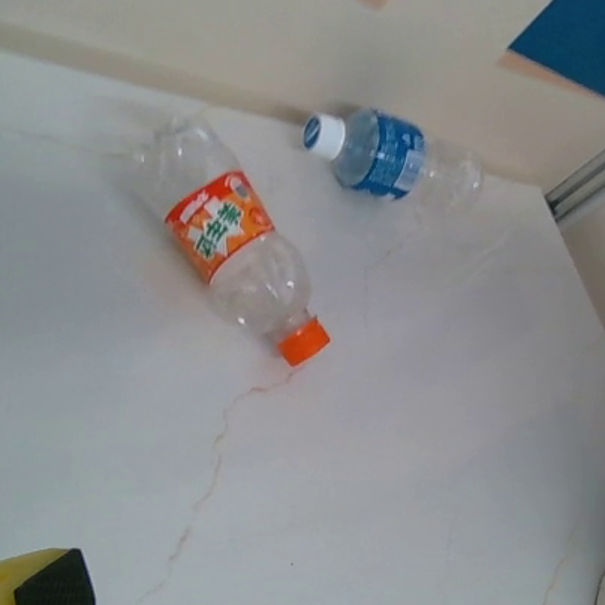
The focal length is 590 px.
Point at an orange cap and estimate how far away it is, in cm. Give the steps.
Position in the image: (309, 337)
Endpoints: (285, 357), (324, 328)
Size in pixels = √((324 − 285)² + (357 − 328)²) = 49 px
True size ≈ 2.9 cm
Distance = focal length × true size ÷ size in pixels = 590 × 2.9 ÷ 49 = 34.9 cm
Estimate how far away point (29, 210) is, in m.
0.315
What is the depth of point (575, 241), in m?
0.762
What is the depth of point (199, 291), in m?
0.359
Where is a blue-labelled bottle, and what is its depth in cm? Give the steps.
Position in the image: (379, 153)
Endpoints: (381, 197), (403, 120)
Size in pixels = √((403 − 381)² + (197 − 120)²) = 80 px
True size ≈ 6.1 cm
Distance = focal length × true size ÷ size in pixels = 590 × 6.1 ÷ 80 = 45.0 cm
